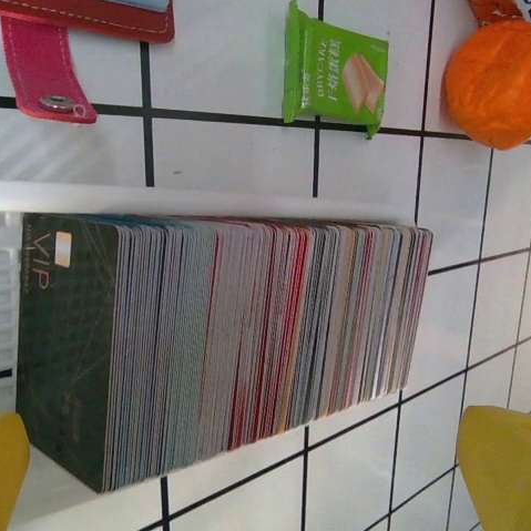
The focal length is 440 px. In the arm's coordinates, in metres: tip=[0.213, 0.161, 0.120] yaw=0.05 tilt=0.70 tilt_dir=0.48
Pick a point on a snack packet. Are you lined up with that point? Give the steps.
Snack packet: pixel (335, 65)
Where the gripper would land if lowered vertically: (136, 360)
Error right in the picture ≈ 0.131 m
Error up in the picture ≈ 0.109 m
Picture right, in the arm's axes = (cos(yaw), sin(yaw)) = (cos(0.05), sin(0.05)) = (0.999, 0.050)
Picture up, in the arm's axes = (-sin(yaw), cos(yaw)) = (-0.050, 0.999)
Move = error right * picture right + error up * picture up = 0.131 * (0.999, 0.050) + 0.109 * (-0.050, 0.999) = (0.125, 0.115) m
New position = tip + move = (0.213, 0.161) + (0.125, 0.115) = (0.338, 0.276) m
Length of the move = sqrt(0.125^2 + 0.115^2) = 0.170 m
Lined up (within 0.02 m)? 0.170 >= 0.02, so no
